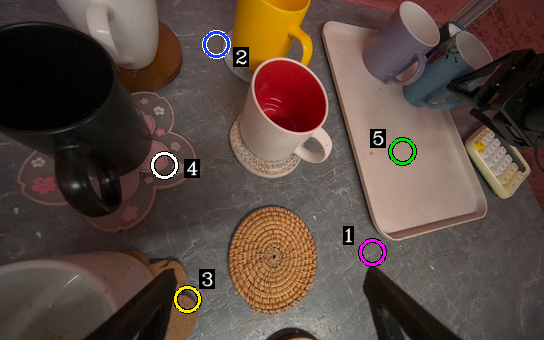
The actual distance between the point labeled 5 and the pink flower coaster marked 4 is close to 38 cm.
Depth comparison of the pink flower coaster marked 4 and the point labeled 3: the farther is the pink flower coaster marked 4.
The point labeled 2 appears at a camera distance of 29 cm.
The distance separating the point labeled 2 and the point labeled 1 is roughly 37 cm.
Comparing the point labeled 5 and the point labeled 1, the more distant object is the point labeled 5.
